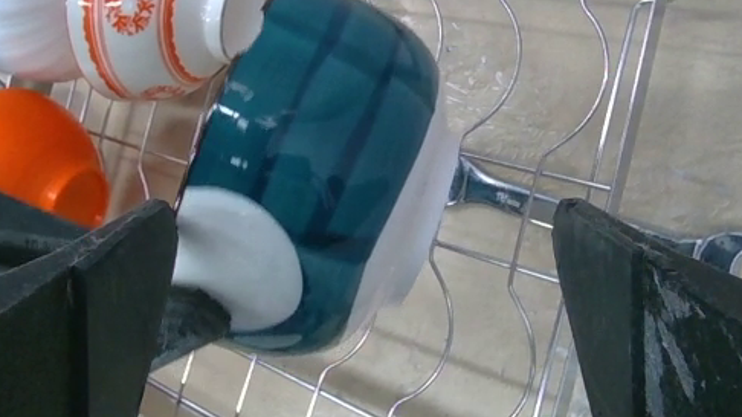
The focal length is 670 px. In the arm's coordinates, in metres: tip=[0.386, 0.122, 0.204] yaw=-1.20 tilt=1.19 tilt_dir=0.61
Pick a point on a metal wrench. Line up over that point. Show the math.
Metal wrench: at (474, 185)
Spot straight below the gripper: (390, 216)
Gap right in the picture ≈ -0.045 m (as if seen from straight overhead; perspective puts the point's pixel right of the landing spot)
Gap up in the picture ≈ 0.036 m
Picture right, in the arm's axes = (cos(yaw), sin(yaw)) = (cos(-1.20), sin(-1.20)) = (0.362, -0.932)
Picture up, in the arm's axes = (-sin(yaw), cos(yaw)) = (0.932, 0.362)
Move = gap right × picture right + gap up × picture up = -0.045 × (0.362, -0.932) + 0.036 × (0.932, 0.362) = (0.017, 0.055) m
New position = tip + move = (0.386, 0.122) + (0.017, 0.055) = (0.403, 0.177) m
Distance to move = √(0.017² + 0.055²) = 0.058 m
Lined up before moving (within 0.02 m)? 0.058 ≥ 0.02, so no
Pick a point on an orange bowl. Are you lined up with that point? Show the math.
Orange bowl: at (9, 141)
Spot straight below the gripper: (390, 216)
Gap right in the picture ≈ -0.256 m
Gap up in the picture ≈ 0.059 m
Picture right, in the arm's axes = (cos(yaw), sin(yaw)) = (cos(-1.20), sin(-1.20)) = (0.362, -0.932)
Picture up, in the arm's axes = (-sin(yaw), cos(yaw)) = (0.932, 0.362)
Move = gap right × picture right + gap up × picture up = -0.256 × (0.362, -0.932) + 0.059 × (0.932, 0.362) = (-0.038, 0.260) m
New position = tip + move = (0.386, 0.122) + (-0.038, 0.260) = (0.348, 0.382) m
Distance to move = √((-0.038)² + 0.260²) = 0.263 m
Lined up (within 0.02 m)? 0.263 ≥ 0.02, so no
